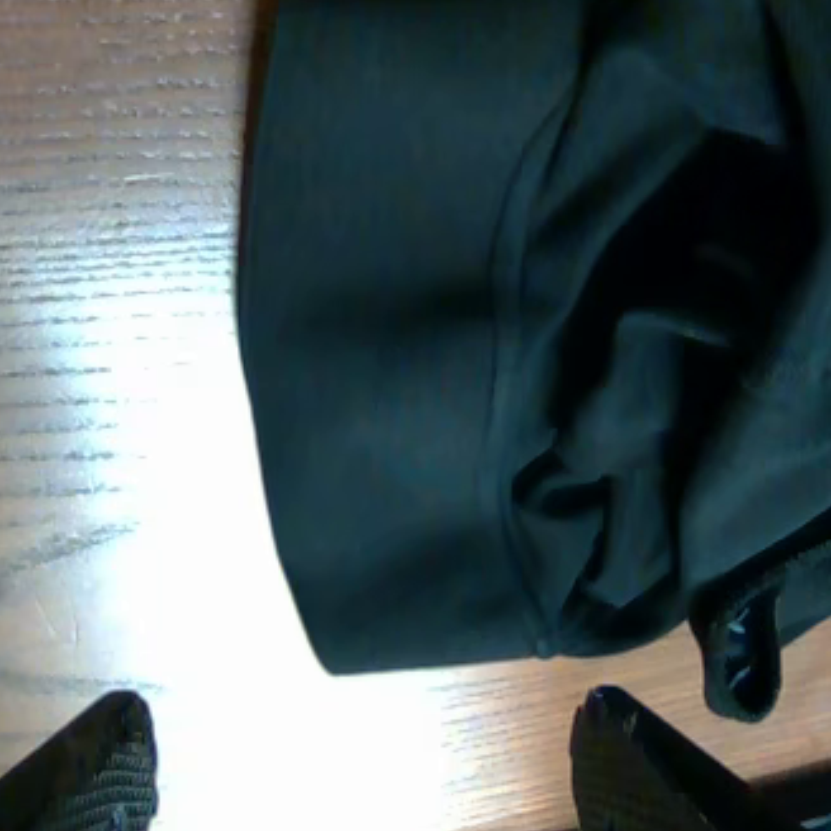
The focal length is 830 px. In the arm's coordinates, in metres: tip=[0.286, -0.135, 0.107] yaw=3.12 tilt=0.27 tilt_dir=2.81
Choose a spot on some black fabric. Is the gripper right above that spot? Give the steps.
Black fabric: at (705, 297)
Spot straight below the gripper: (235, 333)
Offset right in the picture ≈ 0.101 m
Offset up in the picture ≈ 0.012 m
Picture right, in the arm's axes = (cos(yaw), sin(yaw)) = (cos(3.12), sin(3.12)) = (-1.000, 0.022)
Picture up, in the arm's axes = (-sin(yaw), cos(yaw)) = (-0.022, -1.000)
Move = offset right · picture right + offset up · picture up = 0.101 · (-1.000, 0.022) + 0.012 · (-0.022, -1.000) = (-0.101, -0.010) m
Target = tip + move = (0.286, -0.135) + (-0.101, -0.010) = (0.185, -0.145) m
Length of the move = √((-0.101)² + (-0.010)²) = 0.101 m
Lined up (within 0.02 m)? 0.101 ≥ 0.02, so no
